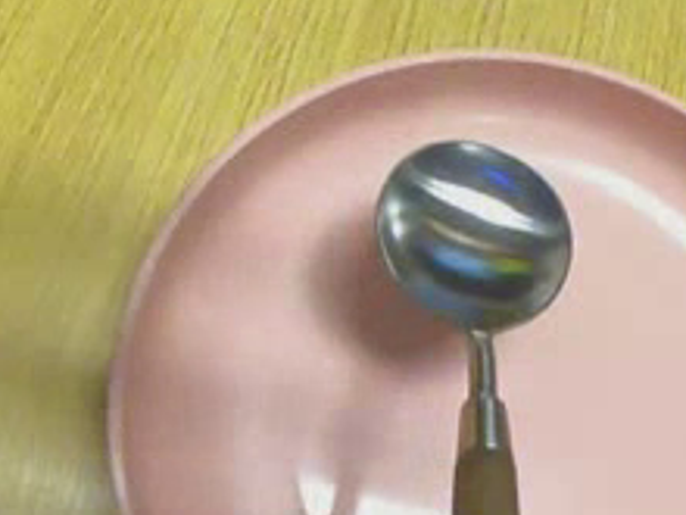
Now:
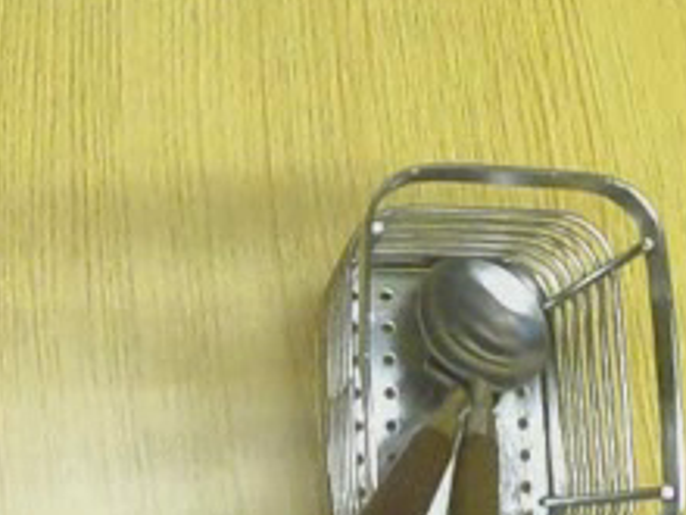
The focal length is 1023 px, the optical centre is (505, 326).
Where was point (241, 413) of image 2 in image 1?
out of view
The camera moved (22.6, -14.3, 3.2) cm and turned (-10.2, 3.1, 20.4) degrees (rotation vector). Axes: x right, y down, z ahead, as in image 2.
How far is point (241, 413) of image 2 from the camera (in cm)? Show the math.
Match in image 1: out of view, so can't triangulate
Depth ≈ 30.4 cm
